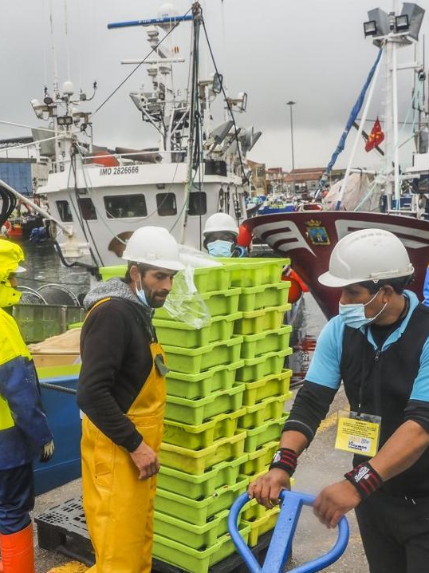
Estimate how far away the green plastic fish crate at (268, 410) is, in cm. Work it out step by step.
Edge pixels: (239, 410), (291, 395)
Real size ~ 29.9 cm
Apparent size = sqrt((291 - 239)**2 + (410 - 395)**2) = 54 px
Focal length ~ 670 px
Depth = focal length * real size / apparent size = 670 * 29.9 / 54 = 371.0 cm
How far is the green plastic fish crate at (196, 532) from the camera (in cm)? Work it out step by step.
Edge pixels: (154, 530), (228, 530)
Real size ~ 36.7 cm
Apparent size = 228 - 154 = 74 px
Depth = focal length * real size / apparent size = 670 * 36.7 / 74 = 332.3 cm
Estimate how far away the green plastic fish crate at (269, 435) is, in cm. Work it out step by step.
Edge pixels: (245, 450), (287, 414)
Real size ~ 31.1 cm
Apparent size = sqrt((287 - 245)**2 + (450 - 414)**2) = 55 px
Depth = focal length * real size / apparent size = 670 * 31.1 / 55 = 378.9 cm
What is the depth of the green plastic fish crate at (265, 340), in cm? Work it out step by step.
Edge pixels: (241, 348), (289, 337)
Real size ~ 27.3 cm
Apparent size = sqrt((289 - 241)**2 + (348 - 337)**2) = 49 px
Depth = focal length * real size / apparent size = 670 * 27.3 / 49 = 373.3 cm
